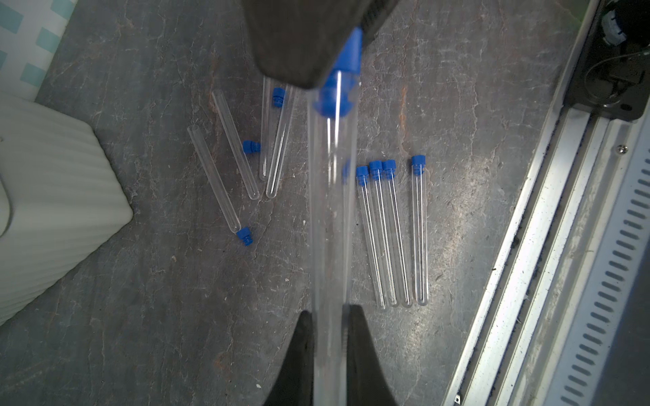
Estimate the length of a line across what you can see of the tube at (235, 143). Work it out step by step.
Physical size ≈ 15.8 cm
Opposite edges: (216, 90), (256, 199)
Size in the image = √((256 − 216)² + (199 − 90)²) = 116 px
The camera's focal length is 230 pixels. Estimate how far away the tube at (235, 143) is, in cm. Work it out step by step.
Depth = focal length × physical size / size in the image = 230 × 15.8 / 116 = 31.3 cm
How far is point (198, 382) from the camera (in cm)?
29.0
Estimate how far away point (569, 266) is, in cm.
24.4
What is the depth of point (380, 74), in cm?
28.9
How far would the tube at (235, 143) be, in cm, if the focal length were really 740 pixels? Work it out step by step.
Depth = focal length × physical size / size in the image = 740 × 15.8 / 116 = 100.8 cm
